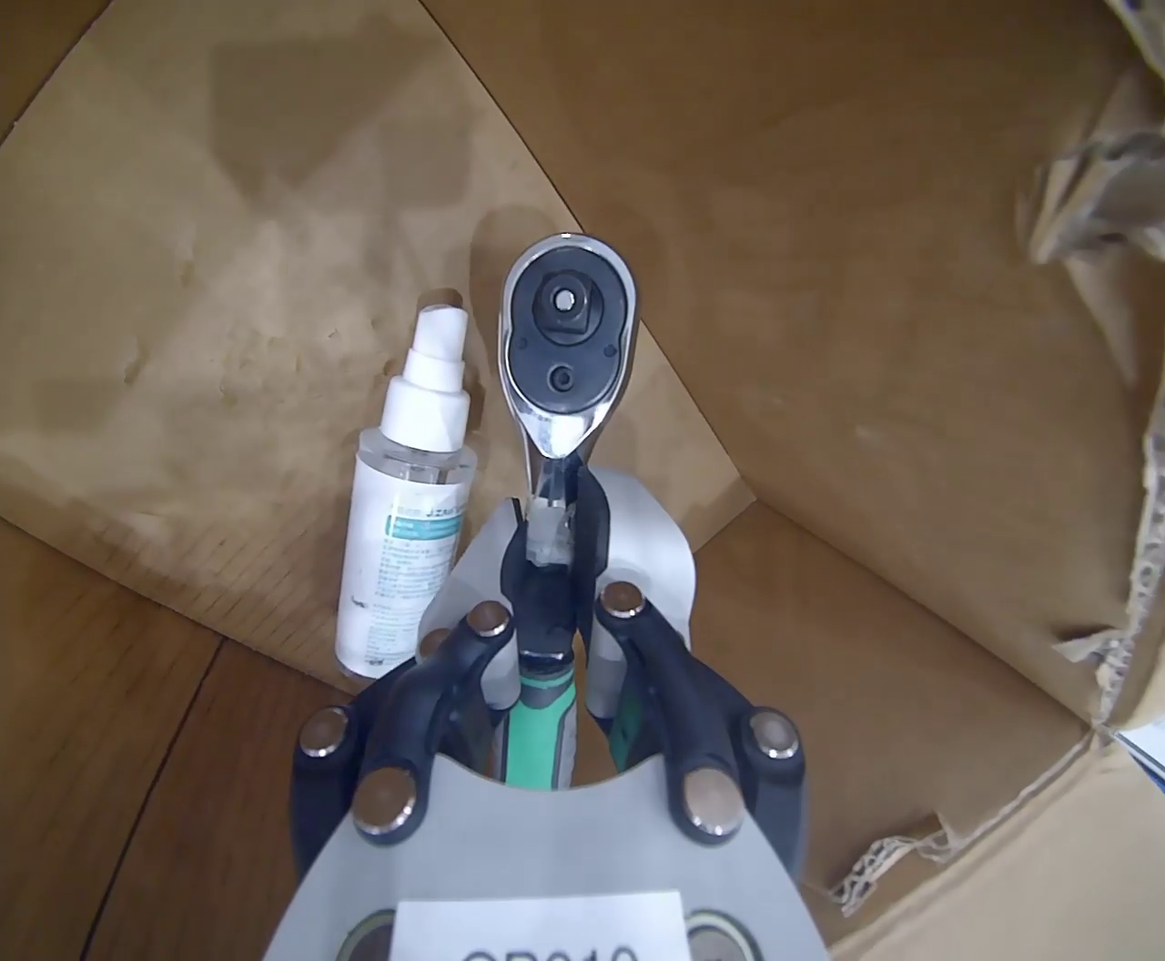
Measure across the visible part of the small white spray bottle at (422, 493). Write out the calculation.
True size ≈ 3.7 cm
Endpoints: (353, 485), (466, 499)
Size in pixels = √((466 − 353)² + (499 − 485)²) = 114 px
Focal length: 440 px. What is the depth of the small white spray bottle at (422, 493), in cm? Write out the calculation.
Depth = focal length × true size / size in pixels = 440 × 3.7 / 114 = 14.3 cm
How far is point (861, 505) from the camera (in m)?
0.138
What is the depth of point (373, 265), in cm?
14.4
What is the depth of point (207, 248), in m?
0.129
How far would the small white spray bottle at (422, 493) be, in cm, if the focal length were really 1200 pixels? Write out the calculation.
Depth = focal length × true size / size in pixels = 1200 × 3.7 / 114 = 38.9 cm
